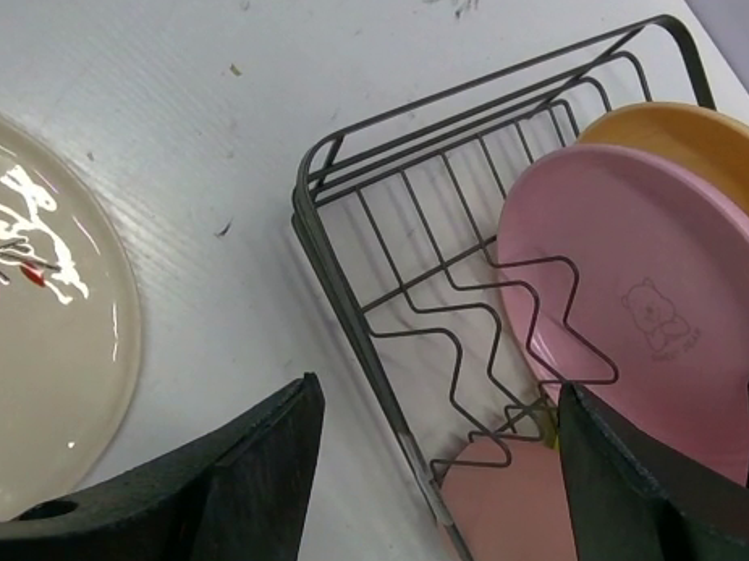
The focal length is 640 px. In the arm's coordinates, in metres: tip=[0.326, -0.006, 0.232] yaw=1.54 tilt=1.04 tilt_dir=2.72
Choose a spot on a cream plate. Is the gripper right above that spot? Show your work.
Cream plate: pixel (42, 298)
Going straight down, the gripper lands at: (225, 362)
Error right in the image: about -0.083 m
Error up in the image: about 0.030 m
Image right, in the arm's axes = (cos(yaw), sin(yaw)) = (cos(1.54), sin(1.54)) = (0.031, 1.000)
Image up, in the arm's axes = (-sin(yaw), cos(yaw)) = (-1.000, 0.031)
Move = error right * image right + error up * image up = -0.083 * (0.031, 1.000) + 0.030 * (-1.000, 0.031) = (-0.033, -0.082) m
Target = tip + move = (0.326, -0.006) + (-0.033, -0.082) = (0.293, -0.088) m
Distance to move = sqrt((-0.033)^2 + (-0.082)^2) = 0.088 m
Lined up (within 0.02 m)? 0.088 >= 0.02, so no
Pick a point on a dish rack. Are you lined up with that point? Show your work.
Dish rack: pixel (398, 193)
Going straight down, the gripper lands at: (225, 362)
Error right in the image: about 0.097 m
Error up in the image: about 0.103 m
Image right, in the arm's axes = (cos(yaw), sin(yaw)) = (cos(1.54), sin(1.54)) = (0.031, 1.000)
Image up, in the arm's axes = (-sin(yaw), cos(yaw)) = (-1.000, 0.031)
Move = error right * image right + error up * image up = 0.097 * (0.031, 1.000) + 0.103 * (-1.000, 0.031) = (-0.100, 0.100) m
Target = tip + move = (0.326, -0.006) + (-0.100, 0.100) = (0.226, 0.094) m
Distance to move = sqrt((-0.100)^2 + 0.100^2) = 0.141 m
Lined up (within 0.02 m)? 0.141 >= 0.02, so no
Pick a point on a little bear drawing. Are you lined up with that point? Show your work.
Little bear drawing: pixel (654, 314)
Going straight down, the gripper lands at: (225, 362)
Error right in the image: about 0.178 m
Error up in the image: about 0.029 m
Image right, in the arm's axes = (cos(yaw), sin(yaw)) = (cos(1.54), sin(1.54)) = (0.031, 1.000)
Image up, in the arm's axes = (-sin(yaw), cos(yaw)) = (-1.000, 0.031)
Move = error right * image right + error up * image up = 0.178 * (0.031, 1.000) + 0.029 * (-1.000, 0.031) = (-0.023, 0.179) m
Target = tip + move = (0.326, -0.006) + (-0.023, 0.179) = (0.303, 0.173) m
Distance to move = sqrt((-0.023)^2 + 0.179^2) = 0.180 m
Lined up (within 0.02 m)? 0.180 >= 0.02, so no
